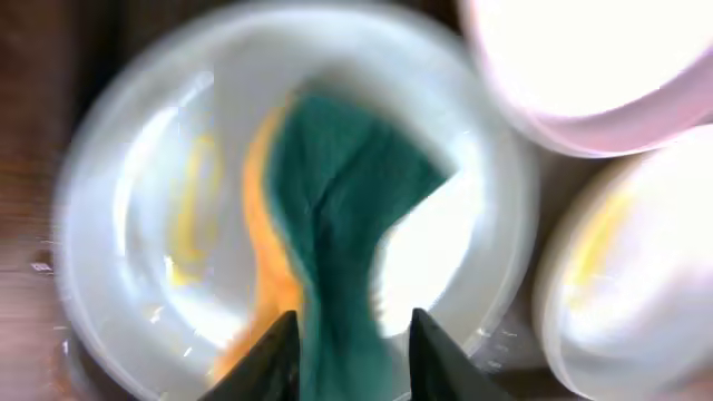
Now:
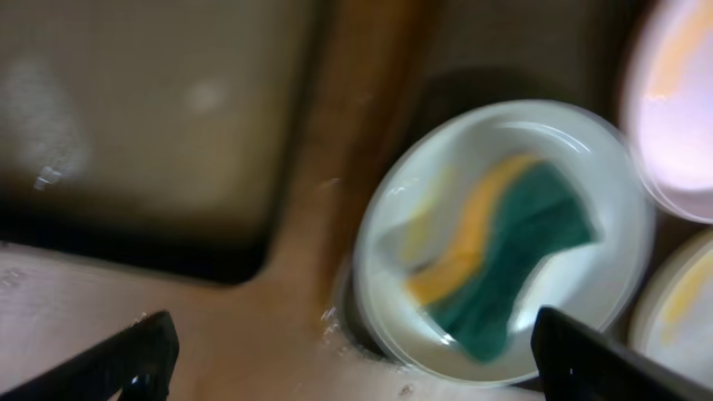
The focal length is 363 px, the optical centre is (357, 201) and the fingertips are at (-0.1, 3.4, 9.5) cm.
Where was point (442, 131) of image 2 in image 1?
[162, 63]
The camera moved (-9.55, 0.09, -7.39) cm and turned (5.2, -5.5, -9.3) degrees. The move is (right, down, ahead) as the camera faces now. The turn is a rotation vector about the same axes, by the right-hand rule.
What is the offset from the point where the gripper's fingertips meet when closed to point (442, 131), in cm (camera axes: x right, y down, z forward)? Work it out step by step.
Same point in image 1: (162, 63)
Lens distortion: small
Without the rotation = (162, 63) rotated by (-5.2, 5.5, 9.3) degrees = (230, 80)
Parallax in x = 230 − 442 = -212 px
Pixels from centre = 230 − 357 = -127 px
Depth = (focal length × move right − pixels from centre × move ahead) / parallax = (363 × (-9.55) − (-127) × (-7.39)) / (-212) = (-3466.65 − 938.53) / (-212) = -4405.18 / (-212) = 20.8 cm
Right of the camera = (x − centre x) × depth / focal length = (442 − 357) × 20.8 / 363 = 4.9 cm
Down from the camera = (y − centre y) × depth / focal length = (131 − 201) × 20.8 / 363 = -4.0 cm
Offset = (right, down, depth) − fingertips = (4.9, -4.0, 20.8) − (-0.1, 3.4, 9.5) = (5.0, -7.4, 11.3) cm
Between the fingers? no
